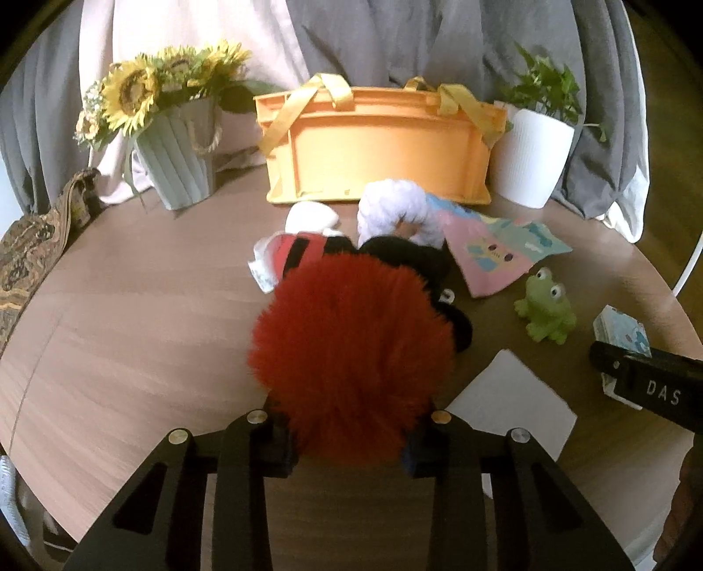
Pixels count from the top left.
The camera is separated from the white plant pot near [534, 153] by 275 mm.
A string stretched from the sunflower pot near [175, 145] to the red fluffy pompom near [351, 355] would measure 382 mm.
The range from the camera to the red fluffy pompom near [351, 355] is 76 mm.
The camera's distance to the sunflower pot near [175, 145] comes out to 270 mm.
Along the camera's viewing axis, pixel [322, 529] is 95 mm out.
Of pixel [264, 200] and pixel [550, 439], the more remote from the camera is pixel [264, 200].
